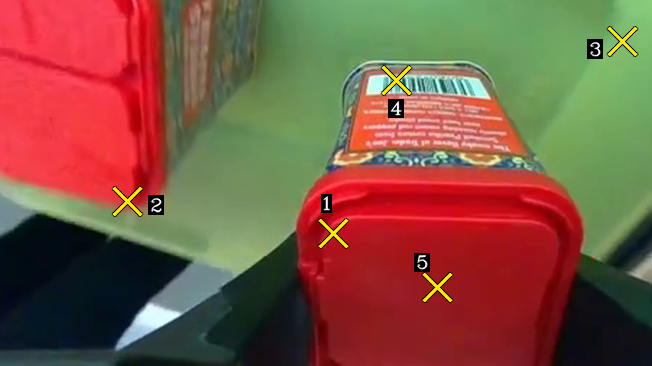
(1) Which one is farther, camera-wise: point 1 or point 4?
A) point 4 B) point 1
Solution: A)
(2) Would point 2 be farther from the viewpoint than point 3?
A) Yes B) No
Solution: B)
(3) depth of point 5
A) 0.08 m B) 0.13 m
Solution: A)
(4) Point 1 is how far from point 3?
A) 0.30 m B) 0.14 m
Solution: B)
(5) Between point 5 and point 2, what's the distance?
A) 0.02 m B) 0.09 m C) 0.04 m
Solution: B)
